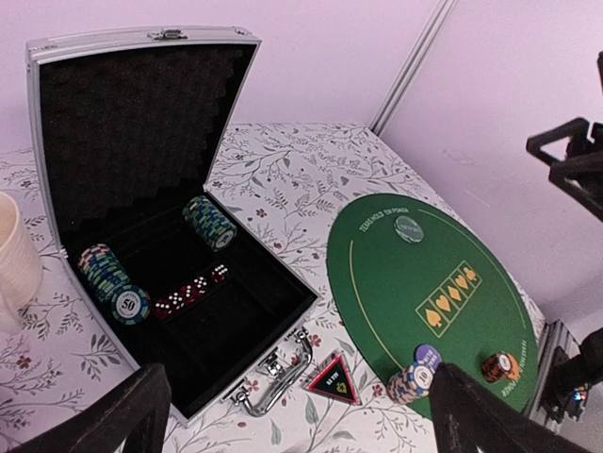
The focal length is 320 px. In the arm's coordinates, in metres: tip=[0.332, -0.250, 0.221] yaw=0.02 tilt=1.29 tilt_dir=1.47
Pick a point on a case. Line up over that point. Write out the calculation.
Case: at (130, 106)
Going straight down, the gripper lands at: (208, 447)
Error right in the image ≈ -0.136 m
Error up in the image ≈ 0.201 m
Image right, in the arm's axes = (cos(yaw), sin(yaw)) = (cos(0.02), sin(0.02)) = (1.000, 0.020)
Image up, in the arm's axes = (-sin(yaw), cos(yaw)) = (-0.020, 1.000)
Move = error right · image right + error up · image up = -0.136 · (1.000, 0.020) + 0.201 · (-0.020, 1.000) = (-0.140, 0.198) m
New position = tip + move = (0.332, -0.250) + (-0.140, 0.198) = (0.192, -0.052) m
Length of the move = √((-0.140)² + 0.198²) = 0.242 m
Lined up to begin with (within 0.02 m)? 0.242 ≥ 0.02, so no
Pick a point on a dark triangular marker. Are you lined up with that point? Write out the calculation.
Dark triangular marker: at (334, 382)
Going straight down, the gripper lands at: (208, 447)
Error right in the image ≈ 0.124 m
Error up in the image ≈ 0.082 m
Image right, in the arm's axes = (cos(yaw), sin(yaw)) = (cos(0.02), sin(0.02)) = (1.000, 0.020)
Image up, in the arm's axes = (-sin(yaw), cos(yaw)) = (-0.020, 1.000)
Move = error right · image right + error up · image up = 0.124 · (1.000, 0.020) + 0.082 · (-0.020, 1.000) = (0.122, 0.084) m
New position = tip + move = (0.332, -0.250) + (0.122, 0.084) = (0.454, -0.166) m
Length of the move = √(0.122² + 0.084²) = 0.148 m
Lined up (within 0.02 m)? 0.148 ≥ 0.02, so no
